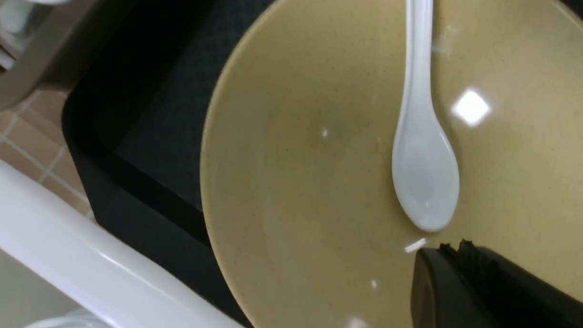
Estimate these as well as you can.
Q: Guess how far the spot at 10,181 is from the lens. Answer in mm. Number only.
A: 151
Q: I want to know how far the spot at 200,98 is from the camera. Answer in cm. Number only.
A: 30.5
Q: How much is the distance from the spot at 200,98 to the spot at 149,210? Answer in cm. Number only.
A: 8.7
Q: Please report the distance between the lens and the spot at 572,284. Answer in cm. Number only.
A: 24.0
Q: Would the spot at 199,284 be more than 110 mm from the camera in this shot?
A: yes
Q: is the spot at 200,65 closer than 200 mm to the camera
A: no
